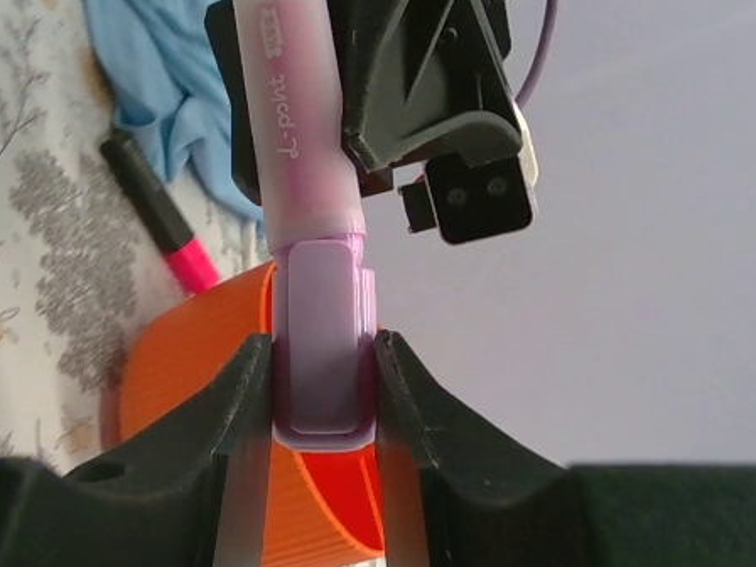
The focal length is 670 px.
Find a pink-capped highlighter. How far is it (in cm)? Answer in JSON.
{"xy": [324, 294], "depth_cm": 14.0}
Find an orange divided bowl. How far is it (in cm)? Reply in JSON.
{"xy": [324, 513], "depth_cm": 25.4}
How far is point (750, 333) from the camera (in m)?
0.59
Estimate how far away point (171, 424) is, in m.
0.09
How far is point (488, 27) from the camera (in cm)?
22.0
